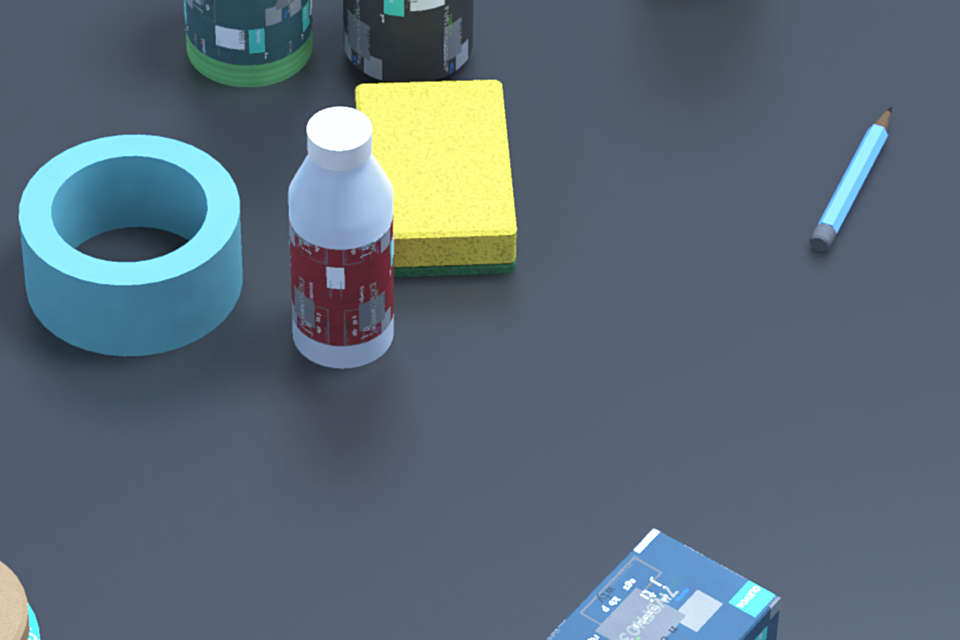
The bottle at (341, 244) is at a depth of one hundred seventy-six centimetres.
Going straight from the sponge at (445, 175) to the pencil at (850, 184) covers twenty-one centimetres.
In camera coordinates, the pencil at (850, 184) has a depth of one hundred ninety-one centimetres.
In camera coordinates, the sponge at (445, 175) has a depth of one hundred eighty-eight centimetres.
